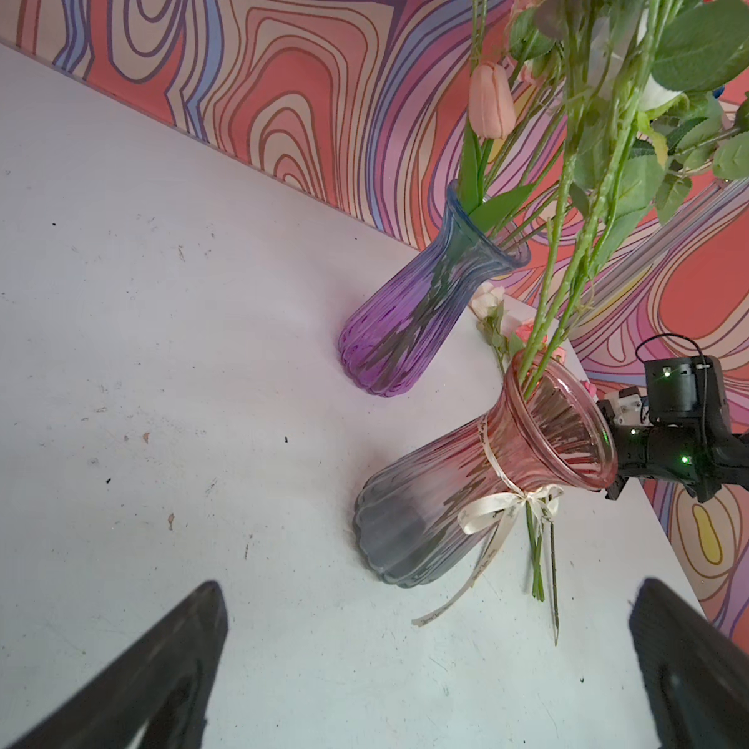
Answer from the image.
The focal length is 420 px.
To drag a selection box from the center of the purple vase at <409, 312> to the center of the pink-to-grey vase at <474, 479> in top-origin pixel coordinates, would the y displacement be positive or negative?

Positive

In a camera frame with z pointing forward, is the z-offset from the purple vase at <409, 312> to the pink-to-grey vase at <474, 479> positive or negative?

Negative

